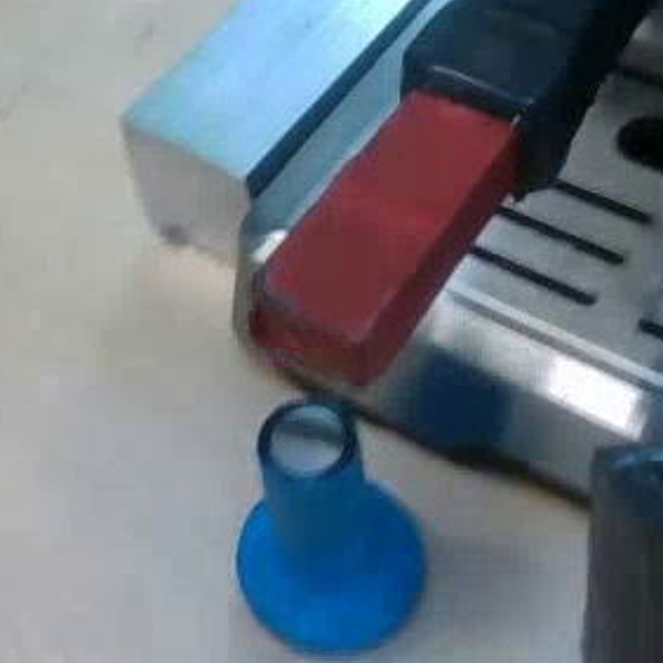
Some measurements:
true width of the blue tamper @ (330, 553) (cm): 4.7
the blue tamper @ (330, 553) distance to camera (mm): 354
